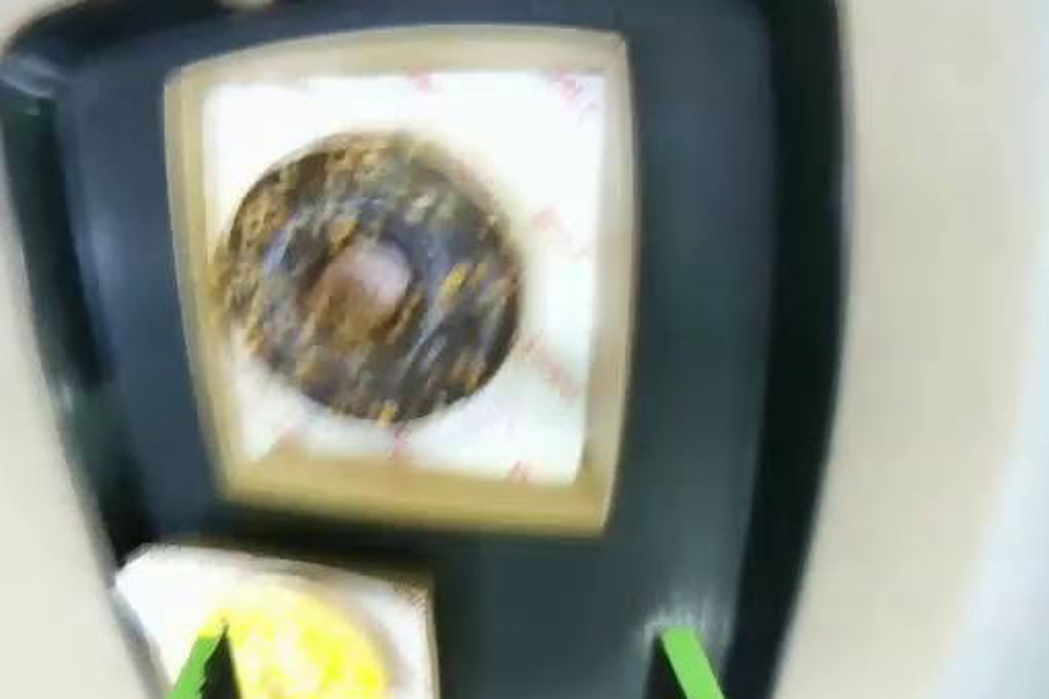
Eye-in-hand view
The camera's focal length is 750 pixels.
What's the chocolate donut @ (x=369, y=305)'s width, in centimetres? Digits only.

9.2

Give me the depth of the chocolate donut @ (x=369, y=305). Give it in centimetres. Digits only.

21.7

